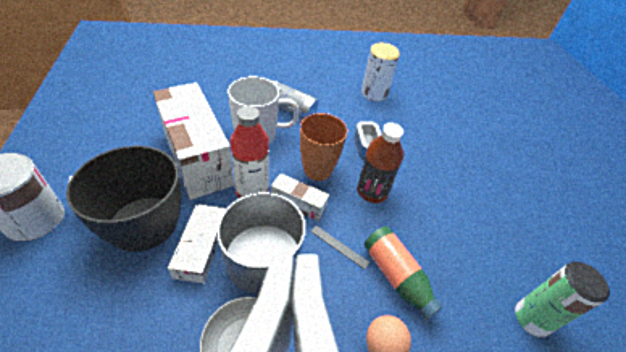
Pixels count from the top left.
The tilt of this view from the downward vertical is 41 degrees.
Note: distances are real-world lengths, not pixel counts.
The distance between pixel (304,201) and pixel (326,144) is 99 millimeters.
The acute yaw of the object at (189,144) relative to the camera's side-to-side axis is 62 degrees.
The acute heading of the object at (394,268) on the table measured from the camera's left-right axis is 60 degrees.
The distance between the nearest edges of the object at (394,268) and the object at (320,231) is 9 millimeters.
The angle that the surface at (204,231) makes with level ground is 0 degrees.
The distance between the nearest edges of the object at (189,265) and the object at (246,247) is 14 millimeters.
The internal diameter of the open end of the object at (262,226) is 112 millimeters.
